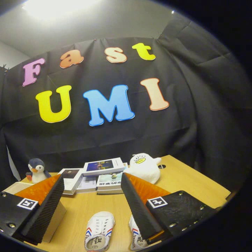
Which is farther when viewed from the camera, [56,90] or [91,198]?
[56,90]

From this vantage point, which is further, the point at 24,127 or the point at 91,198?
the point at 24,127

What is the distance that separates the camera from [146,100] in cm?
90.9

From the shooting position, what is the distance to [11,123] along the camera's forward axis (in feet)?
2.298

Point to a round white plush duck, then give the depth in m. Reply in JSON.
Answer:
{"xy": [143, 168], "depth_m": 0.518}

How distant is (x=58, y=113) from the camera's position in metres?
0.810

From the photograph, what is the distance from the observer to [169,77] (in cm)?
92.1

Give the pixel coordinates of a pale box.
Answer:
(54, 216)

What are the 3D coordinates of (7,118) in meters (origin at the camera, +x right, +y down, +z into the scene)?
(-1.150, -0.106, 0.688)

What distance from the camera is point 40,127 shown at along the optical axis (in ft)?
2.568

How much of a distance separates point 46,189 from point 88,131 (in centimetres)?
81.5

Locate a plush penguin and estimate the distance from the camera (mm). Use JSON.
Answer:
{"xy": [37, 170], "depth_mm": 455}

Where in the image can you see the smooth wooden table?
(190, 185)

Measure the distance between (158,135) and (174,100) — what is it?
1.241 feet

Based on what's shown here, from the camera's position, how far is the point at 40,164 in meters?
0.483

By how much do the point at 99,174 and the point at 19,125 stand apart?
0.915 meters

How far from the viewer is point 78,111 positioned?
2.752 ft

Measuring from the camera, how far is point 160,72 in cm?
92.2

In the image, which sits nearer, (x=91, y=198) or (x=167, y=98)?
(x=91, y=198)

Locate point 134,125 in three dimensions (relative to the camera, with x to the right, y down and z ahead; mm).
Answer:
(69, -8, 908)

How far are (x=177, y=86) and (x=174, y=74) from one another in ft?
0.436
